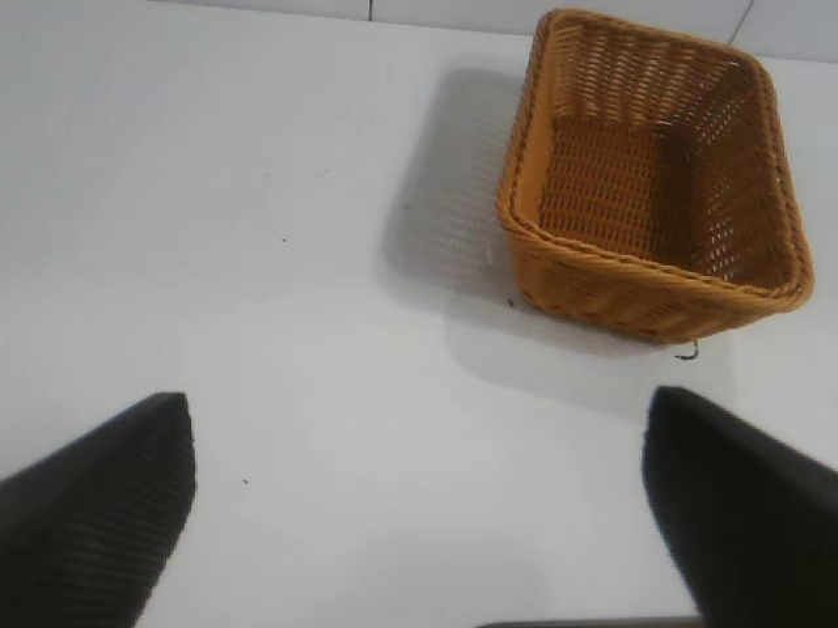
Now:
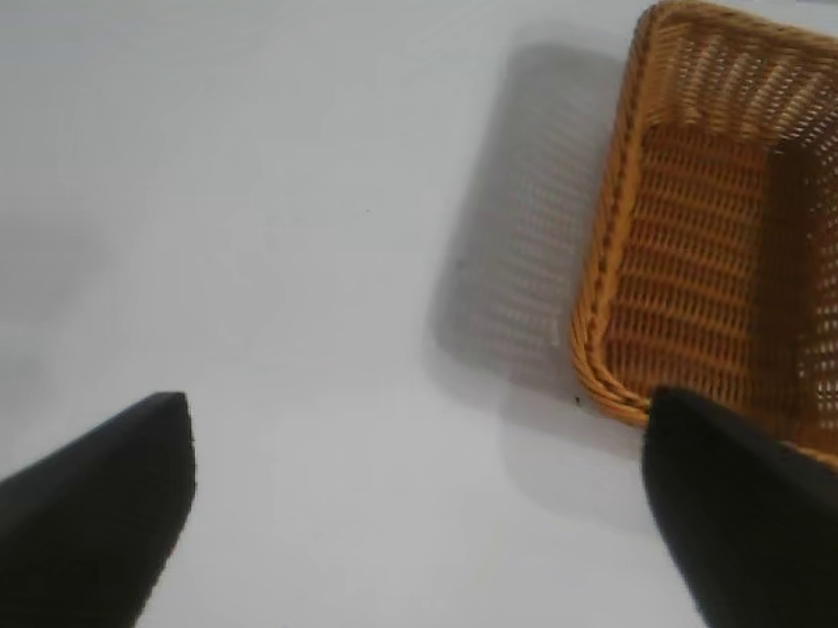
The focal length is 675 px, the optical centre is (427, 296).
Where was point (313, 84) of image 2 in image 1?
[279, 87]
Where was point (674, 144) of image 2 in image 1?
[579, 128]
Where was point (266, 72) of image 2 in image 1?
[239, 78]
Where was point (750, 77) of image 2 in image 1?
[632, 72]
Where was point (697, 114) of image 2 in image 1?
[595, 107]
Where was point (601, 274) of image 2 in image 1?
[519, 165]
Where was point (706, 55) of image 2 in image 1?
[596, 55]
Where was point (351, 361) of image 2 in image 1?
[311, 272]
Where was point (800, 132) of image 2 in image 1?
[678, 118]
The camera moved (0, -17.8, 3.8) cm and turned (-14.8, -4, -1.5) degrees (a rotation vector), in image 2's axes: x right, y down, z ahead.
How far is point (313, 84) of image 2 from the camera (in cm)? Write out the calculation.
In image 1: (279, 87)
Lens distortion: small
Without the rotation = (279, 87) rotated by (14.8, 4, 1.5) degrees = (321, -125)
Parallax in y = -125 - 84 = -209 px
Pixels from centre = -125 - 296 = -421 px
Depth = (focal length × move down - pixels from centre × move ahead) / parallax = (675 × (-17.8) - (-421) × 3.8) / (-209) = (-12015 - (-1599.8)) / (-209) = -10415.2 / (-209) = 49.8 cm
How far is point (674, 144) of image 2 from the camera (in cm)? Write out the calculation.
In image 1: (579, 128)
Lens distortion: small
Without the rotation = (579, 128) rotated by (14.8, 4, 1.5) degrees = (656, -75)
Parallax in y = -75 - 144 = -219 px
Pixels from centre = -75 - 296 = -371 px
Depth = (focal length × move down - pixels from centre × move ahead) / parallax = (675 × (-17.8) - (-371) × 3.8) / (-219) = (-12015 - (-1409.8)) / (-219) = -10605.2 / (-219) = 48.4 cm
